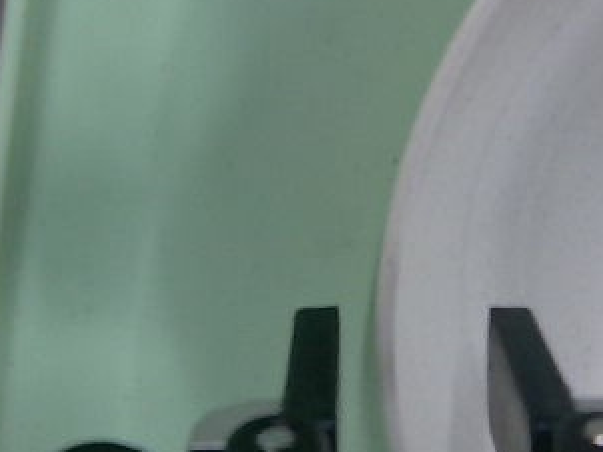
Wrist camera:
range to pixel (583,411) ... 11.7 cm
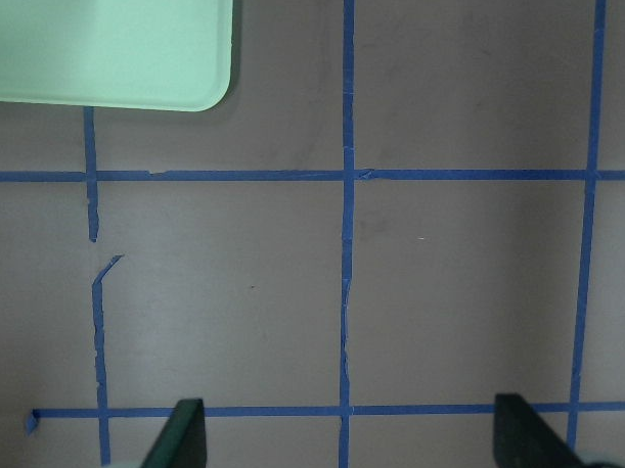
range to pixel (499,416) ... 14.0 cm
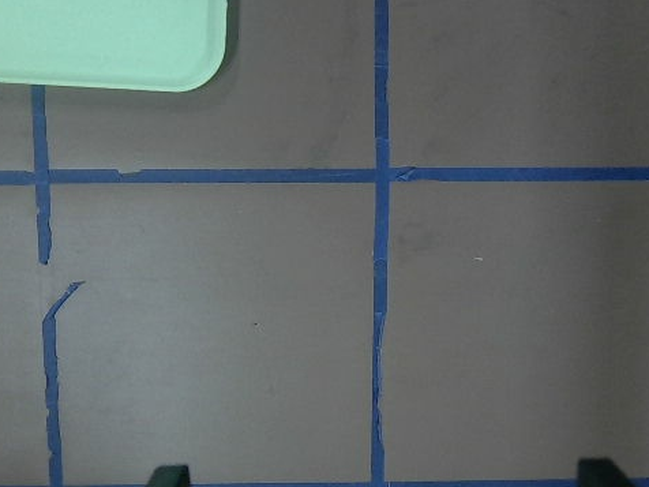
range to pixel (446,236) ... 46.2 cm
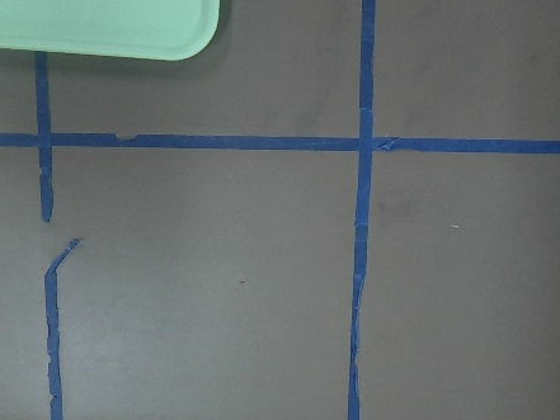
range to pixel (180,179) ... 45.7 cm
